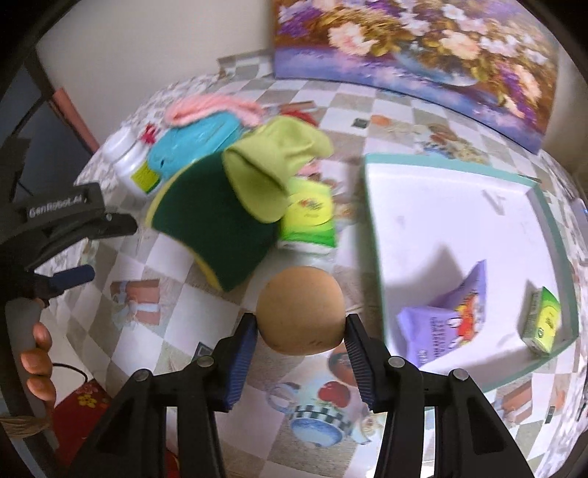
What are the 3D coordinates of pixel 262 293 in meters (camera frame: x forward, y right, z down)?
(0.117, -0.019, 0.018)

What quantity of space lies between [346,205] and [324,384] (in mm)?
163

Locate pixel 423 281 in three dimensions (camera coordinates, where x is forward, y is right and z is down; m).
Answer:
(0.174, 0.109, 0.020)

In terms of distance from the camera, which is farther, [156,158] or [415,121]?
[415,121]

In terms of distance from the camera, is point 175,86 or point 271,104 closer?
point 271,104

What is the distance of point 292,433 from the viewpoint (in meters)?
0.141

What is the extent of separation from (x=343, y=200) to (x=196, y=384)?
201mm

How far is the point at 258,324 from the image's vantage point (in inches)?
4.48

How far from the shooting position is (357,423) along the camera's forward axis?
0.139m

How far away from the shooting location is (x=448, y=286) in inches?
6.64

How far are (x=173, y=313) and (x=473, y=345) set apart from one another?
282 millimetres

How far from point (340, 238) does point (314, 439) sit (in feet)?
0.576

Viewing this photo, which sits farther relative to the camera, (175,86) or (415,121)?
(175,86)

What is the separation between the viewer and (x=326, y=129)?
0.265 metres

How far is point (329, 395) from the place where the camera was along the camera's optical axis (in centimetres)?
15.1

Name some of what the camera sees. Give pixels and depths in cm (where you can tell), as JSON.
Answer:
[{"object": "tan soft ball", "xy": [300, 310], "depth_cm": 10.8}, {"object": "light green cloth", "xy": [271, 172], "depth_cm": 15.1}, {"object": "purple packet", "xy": [441, 323], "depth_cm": 12.6}, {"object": "green tissue pack", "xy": [309, 217], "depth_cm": 18.0}, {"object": "green-and-yellow sponge", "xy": [212, 228], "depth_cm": 14.7}, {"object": "small green carton", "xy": [543, 320]}]

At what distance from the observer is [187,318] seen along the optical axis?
0.187 metres

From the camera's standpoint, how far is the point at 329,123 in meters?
0.270
